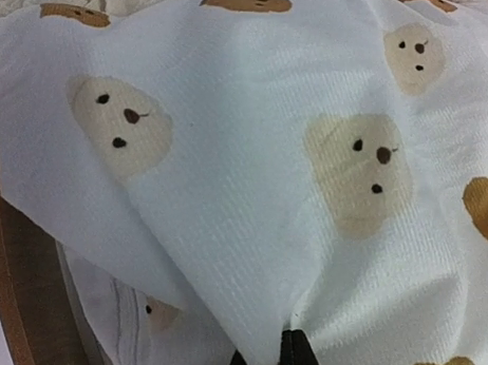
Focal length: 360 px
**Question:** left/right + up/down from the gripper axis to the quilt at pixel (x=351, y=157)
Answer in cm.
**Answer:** right by 2.6, then up by 3.6

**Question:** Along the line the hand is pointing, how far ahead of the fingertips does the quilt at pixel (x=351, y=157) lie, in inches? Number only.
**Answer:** 2.0

